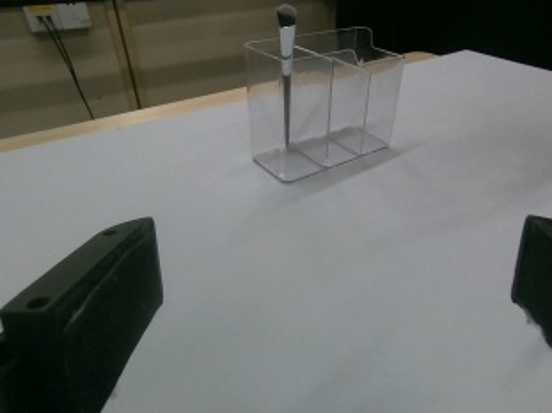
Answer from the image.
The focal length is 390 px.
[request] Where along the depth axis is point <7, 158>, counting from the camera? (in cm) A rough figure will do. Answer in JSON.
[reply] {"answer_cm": 36}
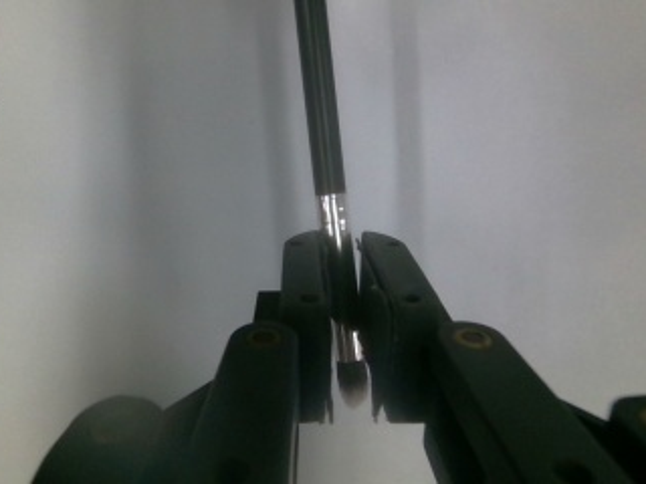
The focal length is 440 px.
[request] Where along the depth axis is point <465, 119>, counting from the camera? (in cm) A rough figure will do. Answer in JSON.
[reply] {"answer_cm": 15}
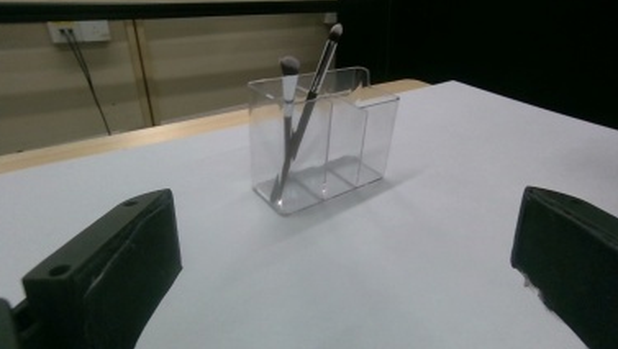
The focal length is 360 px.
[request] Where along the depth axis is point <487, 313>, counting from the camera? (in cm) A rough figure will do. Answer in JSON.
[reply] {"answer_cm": 23}
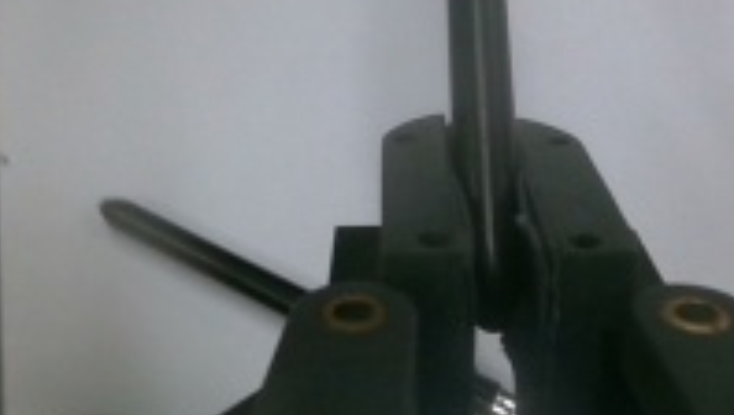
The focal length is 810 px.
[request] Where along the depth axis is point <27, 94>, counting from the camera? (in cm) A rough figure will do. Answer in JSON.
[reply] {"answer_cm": 22}
